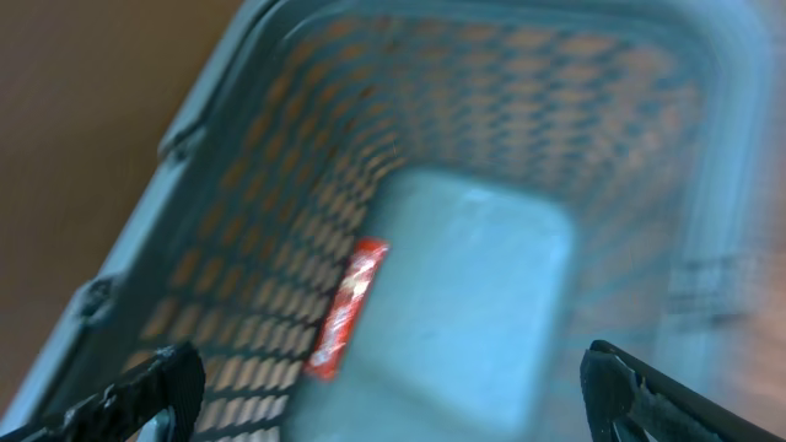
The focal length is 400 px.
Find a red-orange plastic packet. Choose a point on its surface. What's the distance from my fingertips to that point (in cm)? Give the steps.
Where the fingertips would meet: at (389, 363), depth: about 9.5 cm
Red-orange plastic packet: at (370, 252), depth: about 45.0 cm
Forward = object depth - fingertip depth = 45.0 - 9.5 = 35.5 cm
Right of the fingertips: about -2.5 cm
Down from the fingertips: about 0.0 cm
Distance = sqrt(forward^2 + right^2 + down^2) = sqrt(35.5^2 + (-2.5)^2 + 0.0^2) = 35.6 cm
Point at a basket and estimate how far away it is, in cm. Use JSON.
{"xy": [560, 112], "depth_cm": 28.8}
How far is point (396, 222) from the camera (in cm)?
45.9
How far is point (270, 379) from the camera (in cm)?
38.4
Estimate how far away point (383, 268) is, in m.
0.446
